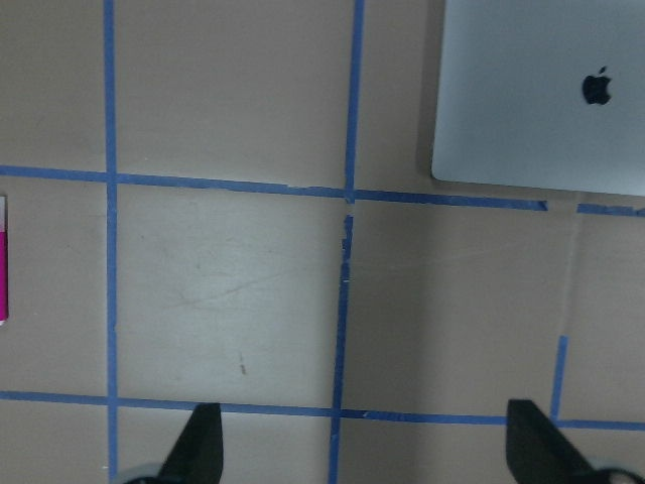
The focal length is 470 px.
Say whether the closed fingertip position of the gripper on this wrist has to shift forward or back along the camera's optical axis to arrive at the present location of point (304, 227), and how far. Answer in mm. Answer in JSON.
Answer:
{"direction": "forward", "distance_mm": 322}

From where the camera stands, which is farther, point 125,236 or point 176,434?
point 176,434

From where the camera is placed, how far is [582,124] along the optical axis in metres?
0.465

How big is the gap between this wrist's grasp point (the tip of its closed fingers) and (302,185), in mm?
338

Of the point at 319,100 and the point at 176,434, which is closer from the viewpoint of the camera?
the point at 319,100

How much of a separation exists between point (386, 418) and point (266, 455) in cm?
14.0

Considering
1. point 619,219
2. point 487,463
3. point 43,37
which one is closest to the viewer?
point 43,37

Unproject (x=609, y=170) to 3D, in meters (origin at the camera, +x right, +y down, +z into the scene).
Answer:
(0.286, -0.071, 0.472)

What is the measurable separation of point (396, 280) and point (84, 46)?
0.388m

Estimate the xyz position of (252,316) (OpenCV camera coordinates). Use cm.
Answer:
(-7.9, 8.0, 49.5)

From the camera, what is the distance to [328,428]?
1.694 feet

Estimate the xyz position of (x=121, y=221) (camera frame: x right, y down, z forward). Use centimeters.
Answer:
(-21.0, -2.0, 47.7)

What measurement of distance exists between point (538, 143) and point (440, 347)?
23.4cm

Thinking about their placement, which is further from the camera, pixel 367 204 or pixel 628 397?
pixel 628 397

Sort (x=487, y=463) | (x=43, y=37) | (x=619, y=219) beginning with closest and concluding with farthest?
(x=43, y=37), (x=619, y=219), (x=487, y=463)

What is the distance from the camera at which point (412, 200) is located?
1.576 feet

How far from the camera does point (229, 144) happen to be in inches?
18.44

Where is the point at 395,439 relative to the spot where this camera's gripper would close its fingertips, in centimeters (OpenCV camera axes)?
(6.5, 16.2, 36.0)

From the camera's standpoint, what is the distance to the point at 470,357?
19.98 inches

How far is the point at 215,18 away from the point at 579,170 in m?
0.392

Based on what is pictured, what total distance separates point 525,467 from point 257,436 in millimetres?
434

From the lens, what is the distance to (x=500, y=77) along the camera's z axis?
1.499 feet

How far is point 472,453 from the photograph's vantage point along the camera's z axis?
1.722 feet

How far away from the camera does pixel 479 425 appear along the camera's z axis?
1.705ft

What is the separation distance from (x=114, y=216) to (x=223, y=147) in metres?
0.132

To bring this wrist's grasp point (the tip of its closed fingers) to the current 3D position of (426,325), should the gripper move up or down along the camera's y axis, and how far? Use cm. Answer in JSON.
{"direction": "down", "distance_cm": 3.2}

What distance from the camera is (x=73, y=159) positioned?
467mm
